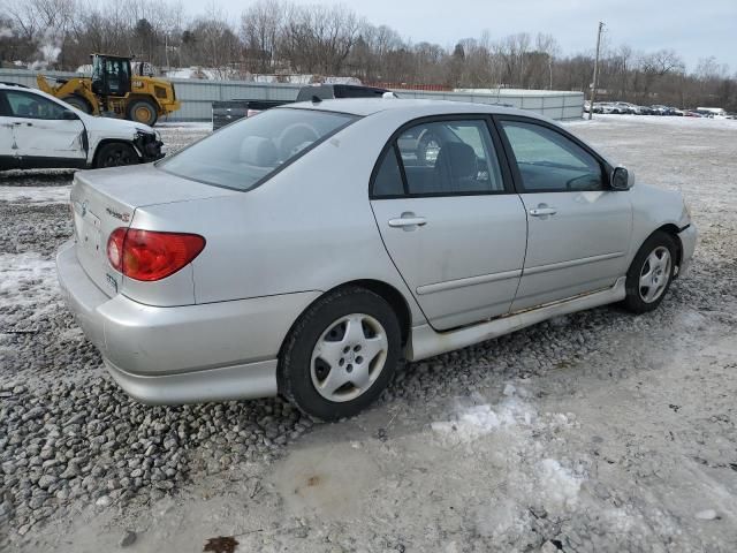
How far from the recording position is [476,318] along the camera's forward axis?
11.4ft

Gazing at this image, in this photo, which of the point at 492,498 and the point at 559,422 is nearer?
the point at 492,498

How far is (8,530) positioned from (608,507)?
2.33 meters

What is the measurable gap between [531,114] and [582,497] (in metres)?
2.41

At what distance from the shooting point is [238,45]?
64.7 m

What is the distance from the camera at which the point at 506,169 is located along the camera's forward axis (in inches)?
140

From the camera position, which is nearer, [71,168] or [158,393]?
[158,393]

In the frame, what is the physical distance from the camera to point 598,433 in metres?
2.98

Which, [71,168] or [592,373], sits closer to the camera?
[592,373]

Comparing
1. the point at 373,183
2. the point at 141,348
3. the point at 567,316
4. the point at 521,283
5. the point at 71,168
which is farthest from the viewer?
the point at 71,168

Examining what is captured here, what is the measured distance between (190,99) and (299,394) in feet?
96.4

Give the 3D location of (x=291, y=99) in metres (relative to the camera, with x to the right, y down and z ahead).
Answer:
(-3.89, -8.97, 30.52)

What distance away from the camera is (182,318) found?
2.45 m

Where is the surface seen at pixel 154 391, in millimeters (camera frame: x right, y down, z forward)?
(-908, 487, 2555)

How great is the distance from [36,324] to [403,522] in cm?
299

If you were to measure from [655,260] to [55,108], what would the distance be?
9.30m

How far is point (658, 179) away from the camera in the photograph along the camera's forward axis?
40.5 ft

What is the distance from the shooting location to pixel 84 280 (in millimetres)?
2938

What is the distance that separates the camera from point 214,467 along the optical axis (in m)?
2.66

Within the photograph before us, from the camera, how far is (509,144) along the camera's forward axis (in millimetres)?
3611

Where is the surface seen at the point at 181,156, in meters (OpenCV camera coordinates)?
(-1.11, -0.72, 3.57)

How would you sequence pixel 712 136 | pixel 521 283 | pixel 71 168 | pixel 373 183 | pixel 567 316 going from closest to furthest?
1. pixel 373 183
2. pixel 521 283
3. pixel 567 316
4. pixel 71 168
5. pixel 712 136

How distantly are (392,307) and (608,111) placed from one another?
66325mm
